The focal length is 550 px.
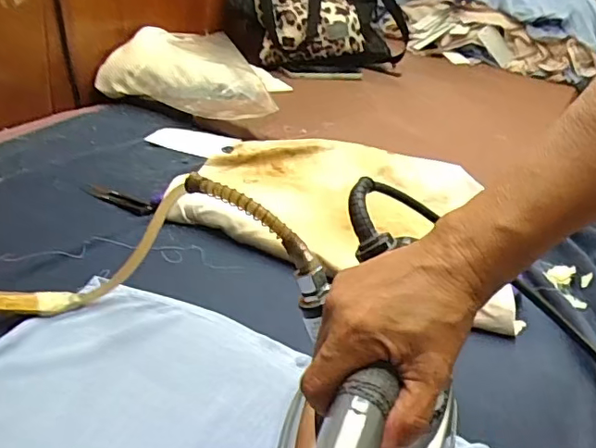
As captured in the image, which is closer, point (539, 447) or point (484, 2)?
point (539, 447)

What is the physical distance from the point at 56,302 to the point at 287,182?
0.318 metres

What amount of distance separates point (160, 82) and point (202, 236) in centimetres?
39.4

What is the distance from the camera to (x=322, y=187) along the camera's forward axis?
67.9 centimetres

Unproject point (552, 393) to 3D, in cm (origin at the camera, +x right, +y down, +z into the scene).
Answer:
(21.1, 14.0, 45.4)

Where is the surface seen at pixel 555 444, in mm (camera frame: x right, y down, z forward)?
(197, 169, 420)

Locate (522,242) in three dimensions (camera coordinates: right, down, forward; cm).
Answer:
(11.9, 1.0, 29.2)

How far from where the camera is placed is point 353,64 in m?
1.168

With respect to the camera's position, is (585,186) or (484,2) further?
(484,2)

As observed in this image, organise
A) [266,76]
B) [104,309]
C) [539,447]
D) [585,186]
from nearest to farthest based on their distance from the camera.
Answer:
[585,186] < [539,447] < [104,309] < [266,76]

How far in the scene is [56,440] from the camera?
0.364 m

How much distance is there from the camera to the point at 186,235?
594 mm

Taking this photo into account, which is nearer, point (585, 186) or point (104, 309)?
point (585, 186)

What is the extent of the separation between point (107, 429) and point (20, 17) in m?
0.654

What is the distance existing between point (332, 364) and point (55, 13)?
743mm

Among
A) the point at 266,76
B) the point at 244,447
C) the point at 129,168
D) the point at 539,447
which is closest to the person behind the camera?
the point at 244,447

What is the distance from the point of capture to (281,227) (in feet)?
1.188

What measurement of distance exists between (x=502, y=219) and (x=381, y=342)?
3.67 inches

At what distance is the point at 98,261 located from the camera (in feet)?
1.752

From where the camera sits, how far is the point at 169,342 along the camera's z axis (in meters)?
0.455

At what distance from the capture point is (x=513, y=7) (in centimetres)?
142.7

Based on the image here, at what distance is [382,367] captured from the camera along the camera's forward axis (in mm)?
275

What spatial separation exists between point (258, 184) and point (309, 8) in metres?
0.576
